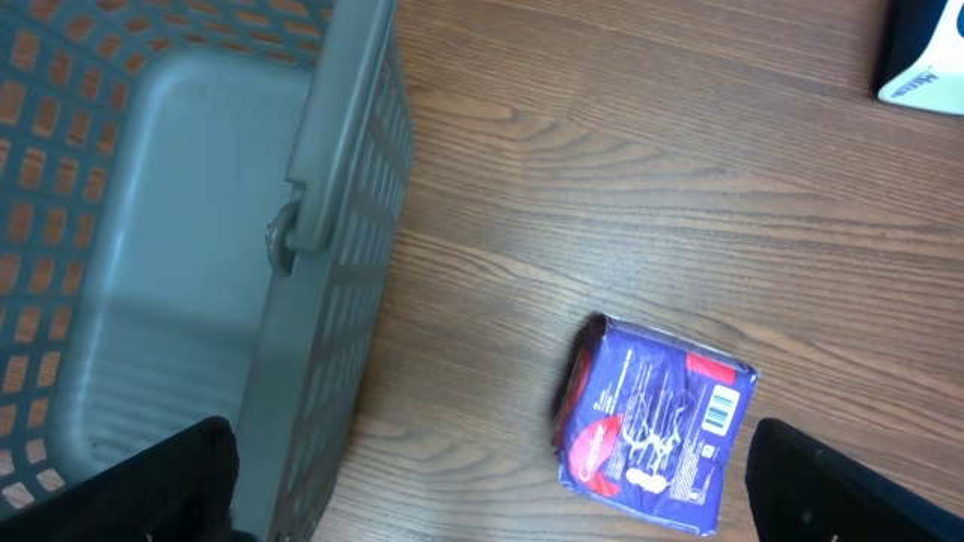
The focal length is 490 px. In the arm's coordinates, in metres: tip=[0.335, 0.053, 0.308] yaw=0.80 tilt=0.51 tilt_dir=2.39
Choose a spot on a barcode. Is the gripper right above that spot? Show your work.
Barcode: pixel (725, 399)
Going straight down, the gripper lands at: (487, 332)
Error right in the picture ≈ 0.171 m
Error up in the picture ≈ -0.042 m
Picture right, in the arm's axes = (cos(yaw), sin(yaw)) = (cos(0.80), sin(0.80)) = (0.697, 0.717)
Picture up, in the arm's axes = (-sin(yaw), cos(yaw)) = (-0.717, 0.697)
Move = error right · picture right + error up · picture up = 0.171 · (0.697, 0.717) + (-0.042) · (-0.717, 0.697) = (0.149, 0.093) m
Target = tip + move = (0.335, 0.053) + (0.149, 0.093) = (0.484, 0.146) m
Length of the move = √(0.149² + 0.093²) = 0.176 m
Lined up (within 0.02 m)? 0.176 ≥ 0.02, so no
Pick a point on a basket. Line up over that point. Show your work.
Basket: pixel (186, 103)
Going straight down, the gripper lands at: (487, 332)
Error right in the picture ≈ -0.261 m
Error up in the picture ≈ 0.194 m
Picture right, in the arm's axes = (cos(yaw), sin(yaw)) = (cos(0.80), sin(0.80)) = (0.697, 0.717)
Picture up, in the arm's axes = (-sin(yaw), cos(yaw)) = (-0.717, 0.697)
Move = error right · picture right + error up · picture up = -0.261 · (0.697, 0.717) + 0.194 · (-0.717, 0.697) = (-0.321, -0.052) m
Target = tip + move = (0.335, 0.053) + (-0.321, -0.052) = (0.014, 0.001) m
Length of the move = √((-0.321)² + (-0.052)²) = 0.325 m
Lined up to begin with (within 0.02 m)? 0.325 ≥ 0.02, so no
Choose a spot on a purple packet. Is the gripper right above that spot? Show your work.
Purple packet: pixel (657, 393)
Going straight down, the gripper lands at: (487, 332)
Error right in the picture ≈ 0.122 m
Error up in the picture ≈ -0.038 m
Picture right, in the arm's axes = (cos(yaw), sin(yaw)) = (cos(0.80), sin(0.80)) = (0.697, 0.717)
Picture up, in the arm's axes = (-sin(yaw), cos(yaw)) = (-0.717, 0.697)
Move = error right · picture right + error up · picture up = 0.122 · (0.697, 0.717) + (-0.038) · (-0.717, 0.697) = (0.112, 0.061) m
Target = tip + move = (0.335, 0.053) + (0.112, 0.061) = (0.447, 0.114) m
Length of the move = √(0.112² + 0.061²) = 0.128 m
Lined up (within 0.02 m)? 0.128 ≥ 0.02, so no
